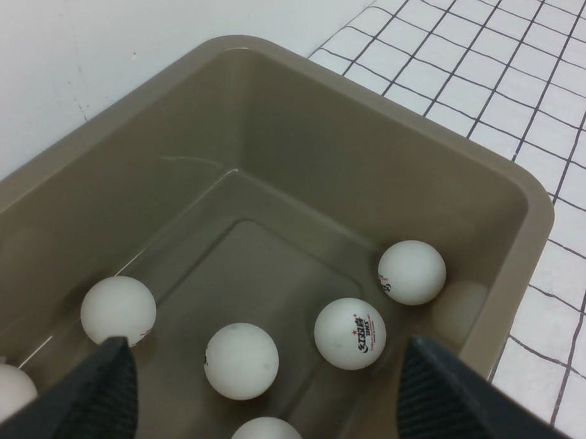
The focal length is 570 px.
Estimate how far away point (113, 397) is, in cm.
10.1
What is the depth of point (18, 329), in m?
0.303
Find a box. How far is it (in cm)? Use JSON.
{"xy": [236, 190], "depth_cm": 40.9}
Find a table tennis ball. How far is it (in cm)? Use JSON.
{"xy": [241, 358], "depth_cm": 29.0}
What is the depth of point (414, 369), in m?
0.108
